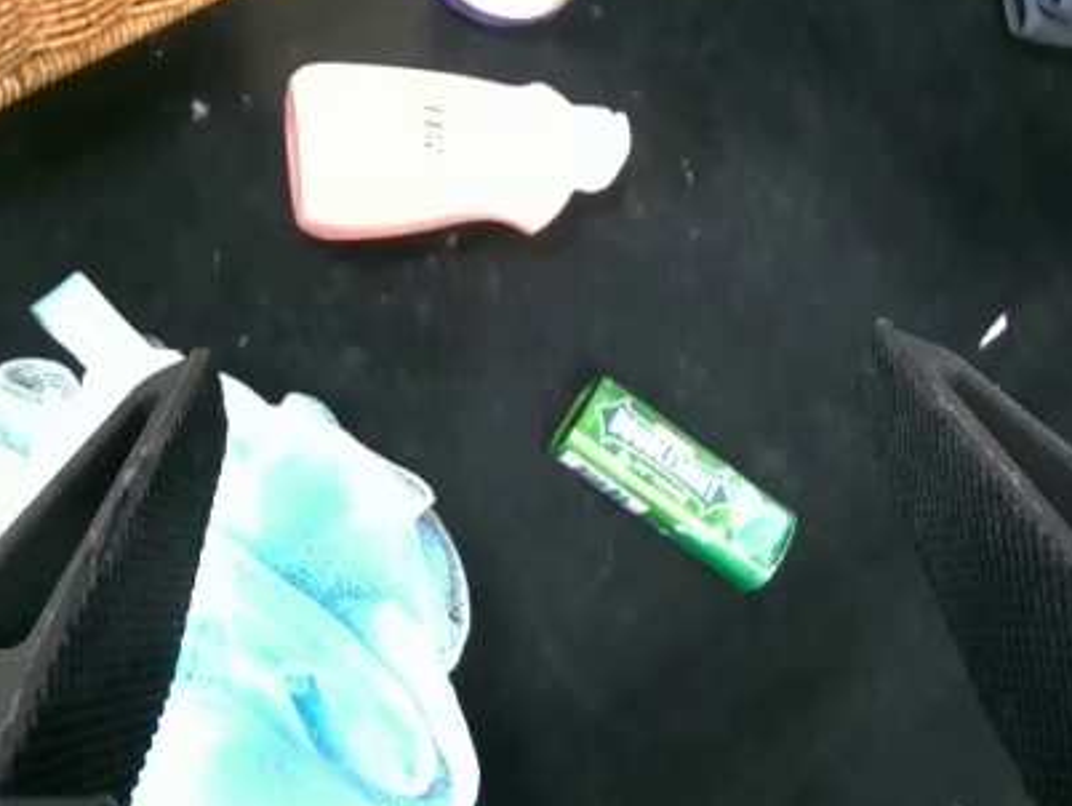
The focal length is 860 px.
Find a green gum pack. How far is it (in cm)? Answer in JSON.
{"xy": [676, 481], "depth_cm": 27.2}
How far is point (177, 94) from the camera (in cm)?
27.4
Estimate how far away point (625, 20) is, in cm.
33.4
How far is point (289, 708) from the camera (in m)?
0.148
